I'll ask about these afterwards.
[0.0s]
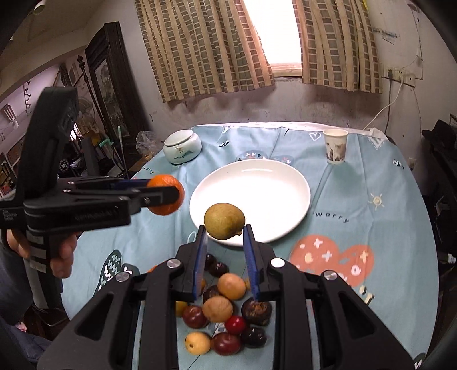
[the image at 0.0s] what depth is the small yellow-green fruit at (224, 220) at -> Roughly 10.9 centimeters.
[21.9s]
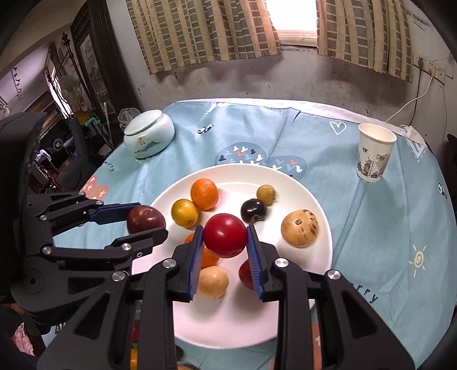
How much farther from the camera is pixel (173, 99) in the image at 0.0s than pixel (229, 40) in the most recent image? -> 71.4 centimeters.
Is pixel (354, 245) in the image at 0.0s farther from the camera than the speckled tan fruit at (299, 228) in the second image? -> Yes.
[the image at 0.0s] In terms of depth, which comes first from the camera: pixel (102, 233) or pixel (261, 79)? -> Pixel (102, 233).
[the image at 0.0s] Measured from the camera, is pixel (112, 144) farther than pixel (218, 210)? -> Yes.
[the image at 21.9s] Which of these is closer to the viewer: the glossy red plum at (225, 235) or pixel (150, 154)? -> The glossy red plum at (225, 235).
